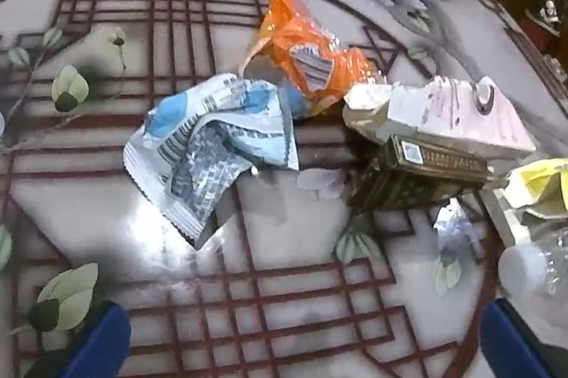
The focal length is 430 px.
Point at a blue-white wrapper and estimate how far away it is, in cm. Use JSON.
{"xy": [212, 150], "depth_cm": 20.7}
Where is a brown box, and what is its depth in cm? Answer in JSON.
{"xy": [415, 178], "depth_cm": 22.7}
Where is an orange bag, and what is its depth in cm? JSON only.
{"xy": [310, 52], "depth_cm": 22.9}
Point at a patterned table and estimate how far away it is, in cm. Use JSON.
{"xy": [240, 303], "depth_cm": 19.9}
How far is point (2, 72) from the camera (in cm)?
22.6
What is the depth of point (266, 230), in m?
0.227
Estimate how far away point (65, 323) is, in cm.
16.5
